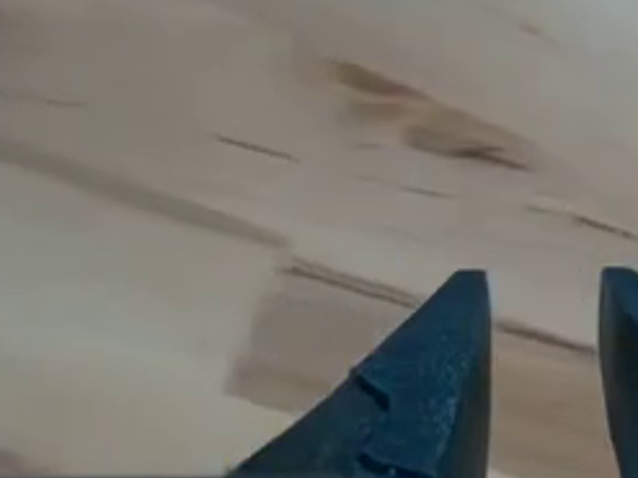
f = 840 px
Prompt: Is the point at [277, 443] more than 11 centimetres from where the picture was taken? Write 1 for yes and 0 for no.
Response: 0

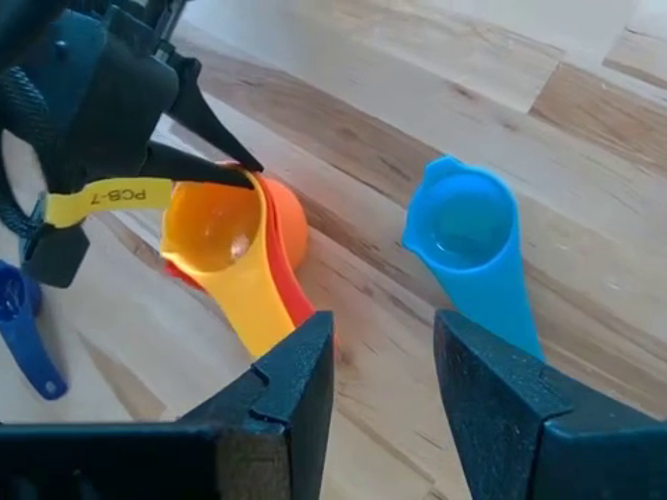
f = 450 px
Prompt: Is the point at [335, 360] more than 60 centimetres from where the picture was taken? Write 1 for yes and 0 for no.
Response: 0

